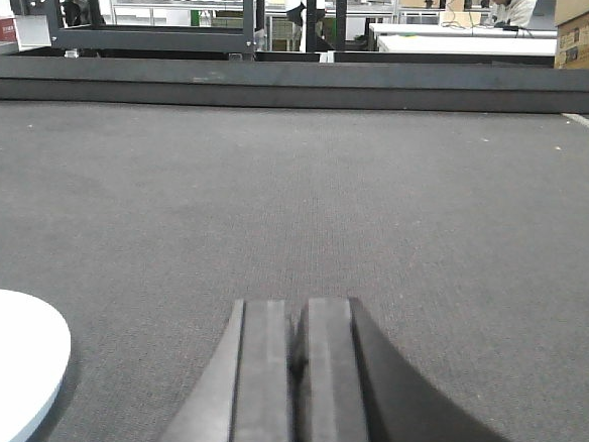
Let me check the distance from the point at x=522, y=283 to the point at x=517, y=351.
A. 2 cm B. 9 cm C. 5 cm D. 3 cm
-> B
Give the depth of the point at x=522, y=283 relative to the camera.
A. 20 cm B. 41 cm
-> B
Depth reading at the point at x=249, y=91?
A. 166 cm B. 29 cm C. 52 cm D. 93 cm
-> D
Give me the depth of the point at x=517, y=351.
A. 33 cm B. 17 cm
-> A
the depth at the point at x=336, y=96?
A. 205 cm B. 94 cm
-> B
